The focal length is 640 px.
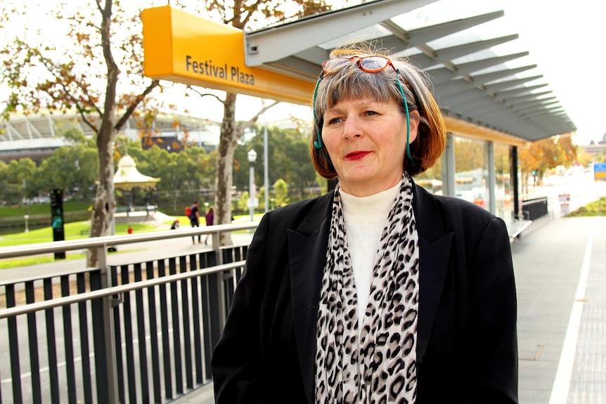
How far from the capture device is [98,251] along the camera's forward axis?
12.1 feet

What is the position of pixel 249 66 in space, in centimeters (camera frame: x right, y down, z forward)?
(-47, -121, 572)

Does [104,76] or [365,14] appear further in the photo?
[104,76]

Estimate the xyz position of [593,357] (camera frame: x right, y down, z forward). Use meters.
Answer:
(2.50, 1.34, 5.54)

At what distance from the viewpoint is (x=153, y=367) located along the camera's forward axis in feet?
14.6

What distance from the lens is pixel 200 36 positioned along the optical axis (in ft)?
16.9

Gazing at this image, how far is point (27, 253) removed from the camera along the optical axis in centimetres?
316

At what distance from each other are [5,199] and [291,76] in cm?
5432

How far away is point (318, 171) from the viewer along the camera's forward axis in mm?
2094

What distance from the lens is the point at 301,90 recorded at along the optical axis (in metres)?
6.57

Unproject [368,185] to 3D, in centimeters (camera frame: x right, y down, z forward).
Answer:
(19, -5, 183)

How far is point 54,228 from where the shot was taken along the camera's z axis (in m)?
21.1

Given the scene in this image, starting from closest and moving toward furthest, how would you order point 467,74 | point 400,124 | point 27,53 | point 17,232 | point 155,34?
1. point 400,124
2. point 155,34
3. point 467,74
4. point 27,53
5. point 17,232

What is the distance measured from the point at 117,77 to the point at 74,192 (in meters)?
43.4

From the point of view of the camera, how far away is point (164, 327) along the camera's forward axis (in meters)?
4.50

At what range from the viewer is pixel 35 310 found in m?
3.32

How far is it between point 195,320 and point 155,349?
0.47m

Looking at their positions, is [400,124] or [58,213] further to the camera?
[58,213]

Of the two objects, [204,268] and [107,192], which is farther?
[107,192]

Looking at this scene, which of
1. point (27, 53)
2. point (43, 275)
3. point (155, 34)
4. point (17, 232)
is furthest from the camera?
point (17, 232)

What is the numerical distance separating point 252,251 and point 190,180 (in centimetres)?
5561

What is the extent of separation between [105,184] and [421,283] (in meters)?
15.6

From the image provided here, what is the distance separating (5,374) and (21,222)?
51.7 meters
